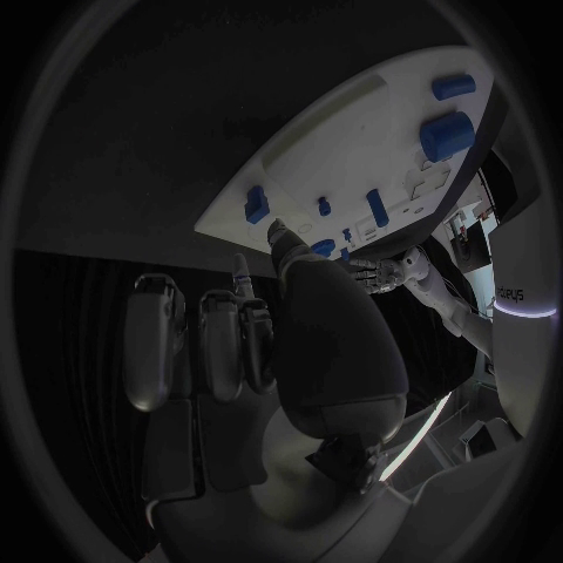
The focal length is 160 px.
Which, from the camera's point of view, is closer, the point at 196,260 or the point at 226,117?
the point at 226,117

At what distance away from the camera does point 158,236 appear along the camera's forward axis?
0.171m

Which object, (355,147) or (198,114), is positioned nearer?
(198,114)

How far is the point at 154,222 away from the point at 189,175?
76 mm

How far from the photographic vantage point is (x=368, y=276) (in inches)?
17.45

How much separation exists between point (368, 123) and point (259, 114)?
85mm

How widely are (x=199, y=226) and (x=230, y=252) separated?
8.9 cm

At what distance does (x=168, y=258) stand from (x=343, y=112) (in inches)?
10.78

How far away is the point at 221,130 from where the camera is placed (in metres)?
0.096

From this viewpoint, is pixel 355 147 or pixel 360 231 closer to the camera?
pixel 355 147

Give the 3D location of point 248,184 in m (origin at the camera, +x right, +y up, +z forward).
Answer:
(-0.029, 0.076, 0.143)

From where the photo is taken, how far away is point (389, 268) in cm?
40.9

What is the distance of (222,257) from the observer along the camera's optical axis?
0.272m

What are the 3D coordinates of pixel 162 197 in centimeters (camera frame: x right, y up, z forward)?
(-11.8, 6.8, 12.7)

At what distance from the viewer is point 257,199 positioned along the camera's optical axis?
0.465ft

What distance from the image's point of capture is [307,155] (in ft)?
0.365

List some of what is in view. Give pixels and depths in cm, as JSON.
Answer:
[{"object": "board", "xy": [352, 130], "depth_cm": 9.4}]

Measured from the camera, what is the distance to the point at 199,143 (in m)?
0.099
